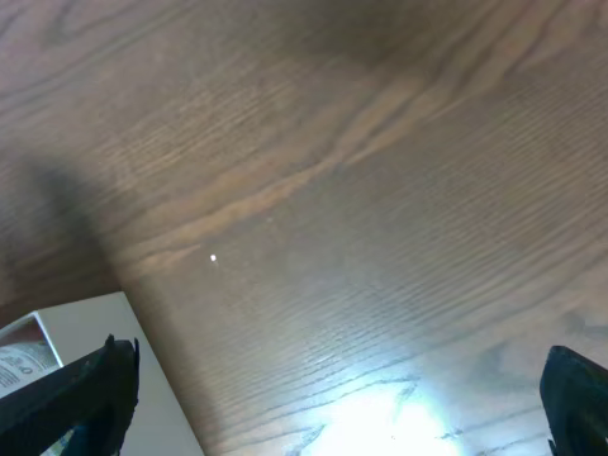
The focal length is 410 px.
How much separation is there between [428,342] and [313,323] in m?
0.09

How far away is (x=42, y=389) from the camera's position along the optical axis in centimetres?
7.4

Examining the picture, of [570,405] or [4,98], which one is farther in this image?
[4,98]

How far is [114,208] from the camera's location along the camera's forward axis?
386mm

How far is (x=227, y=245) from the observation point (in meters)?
0.36

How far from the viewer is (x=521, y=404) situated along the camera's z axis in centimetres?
30.3

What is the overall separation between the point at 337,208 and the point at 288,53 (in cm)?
13.8

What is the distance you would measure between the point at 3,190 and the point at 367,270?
1.165 ft

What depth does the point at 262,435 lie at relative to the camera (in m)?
0.35

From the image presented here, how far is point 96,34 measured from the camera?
1.281 feet

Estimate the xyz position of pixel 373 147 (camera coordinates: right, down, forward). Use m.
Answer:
(0.057, -0.065, 0.331)

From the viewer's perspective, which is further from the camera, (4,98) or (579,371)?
(4,98)

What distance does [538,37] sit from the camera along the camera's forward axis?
0.985 ft

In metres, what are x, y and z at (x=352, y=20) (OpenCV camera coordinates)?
(0.041, -0.171, 0.335)

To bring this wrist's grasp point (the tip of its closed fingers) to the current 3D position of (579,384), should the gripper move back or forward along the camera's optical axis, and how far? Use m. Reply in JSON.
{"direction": "back", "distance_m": 0.019}

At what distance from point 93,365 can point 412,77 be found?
30.9 cm

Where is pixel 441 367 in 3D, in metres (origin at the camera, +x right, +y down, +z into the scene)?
(0.109, 0.111, 0.317)

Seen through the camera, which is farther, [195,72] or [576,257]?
[195,72]

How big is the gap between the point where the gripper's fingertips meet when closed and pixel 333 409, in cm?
27.0

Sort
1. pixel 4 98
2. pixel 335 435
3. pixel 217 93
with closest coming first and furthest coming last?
1. pixel 335 435
2. pixel 217 93
3. pixel 4 98

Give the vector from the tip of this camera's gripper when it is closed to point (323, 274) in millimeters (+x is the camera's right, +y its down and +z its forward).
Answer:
(9, 4, 246)

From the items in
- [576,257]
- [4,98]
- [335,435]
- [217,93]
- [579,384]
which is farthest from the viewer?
[4,98]

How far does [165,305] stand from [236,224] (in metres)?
0.10

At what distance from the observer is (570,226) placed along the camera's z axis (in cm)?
29.4

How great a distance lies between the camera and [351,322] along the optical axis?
0.34 meters

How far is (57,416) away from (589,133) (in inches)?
13.90

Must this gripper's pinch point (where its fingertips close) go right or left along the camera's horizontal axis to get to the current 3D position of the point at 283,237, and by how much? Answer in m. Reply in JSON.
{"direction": "left", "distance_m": 0.024}
